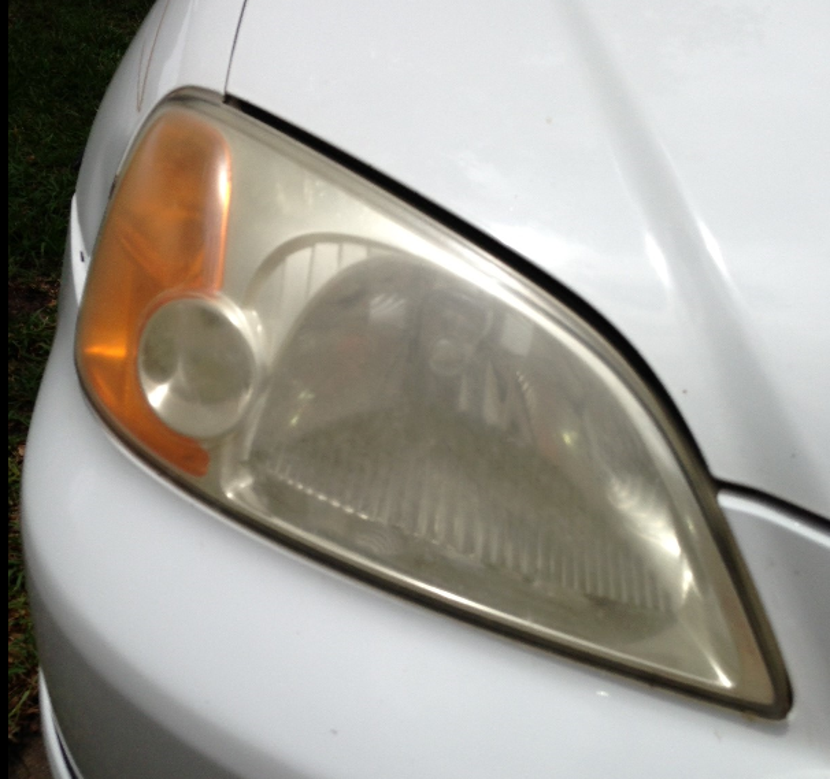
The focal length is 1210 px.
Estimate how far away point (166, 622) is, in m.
0.609
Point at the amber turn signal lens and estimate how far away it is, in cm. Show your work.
Pixel: (154, 267)
Endpoints: (123, 426), (184, 111)
Apparent size = sqrt((184 - 123)**2 + (426 - 111)**2) = 321 px
Physical size ~ 17.1 cm
Depth = focal length * physical size / apparent size = 1210 * 17.1 / 321 = 64.5 cm
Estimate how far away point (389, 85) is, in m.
0.634
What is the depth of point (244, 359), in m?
0.619
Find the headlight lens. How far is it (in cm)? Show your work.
Pixel: (406, 404)
Endpoints: (110, 207), (784, 683)
Apparent size = sqrt((784 - 110)**2 + (683 - 207)**2) = 825 px
Physical size ~ 41.7 cm
Depth = focal length * physical size / apparent size = 1210 * 41.7 / 825 = 61.2 cm
